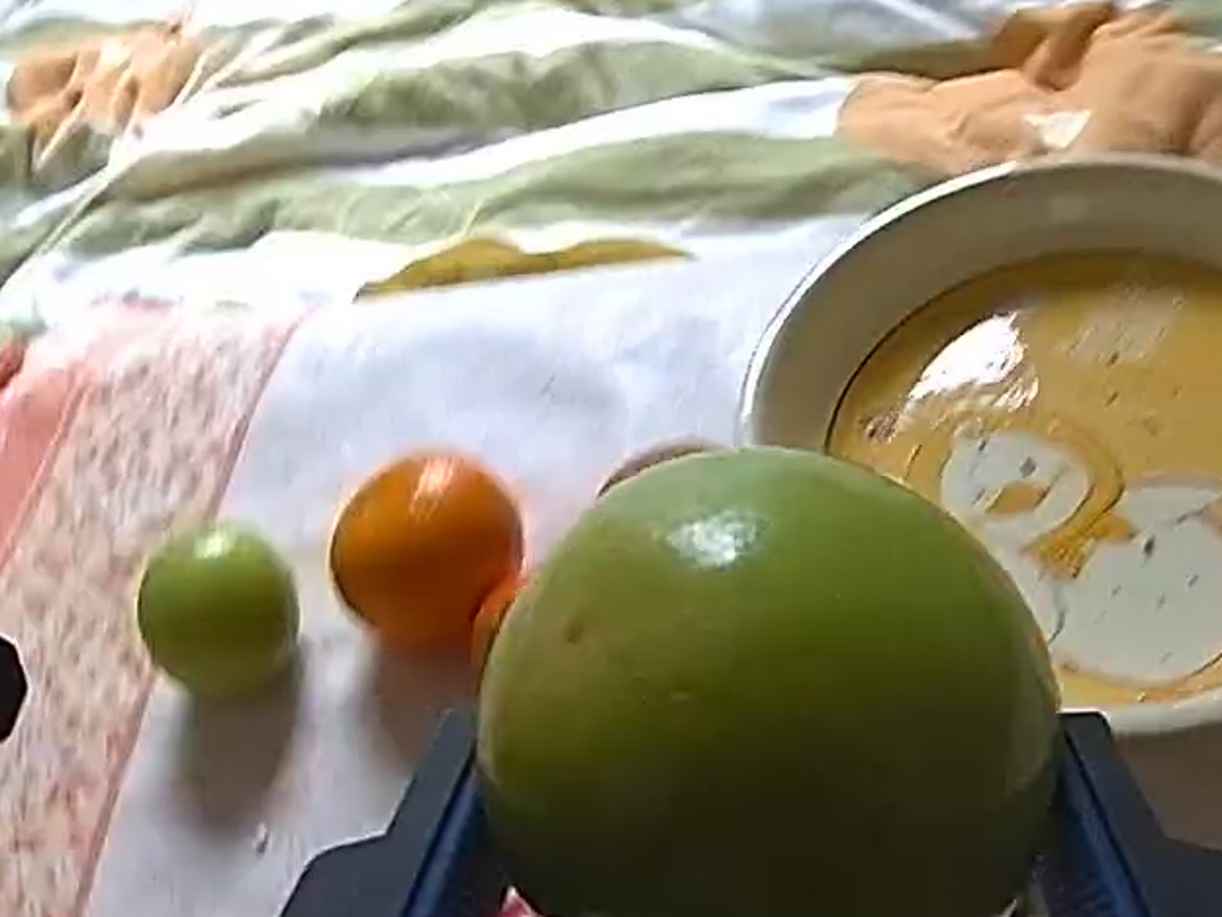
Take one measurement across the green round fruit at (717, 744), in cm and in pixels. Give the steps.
True span: about 4.8 cm
Opposite edges: (480, 744), (1052, 744)
Span in pixels = 1052 - 480 = 572 px
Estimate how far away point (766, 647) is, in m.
0.09
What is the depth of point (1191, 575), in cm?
30.0
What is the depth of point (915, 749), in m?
0.09
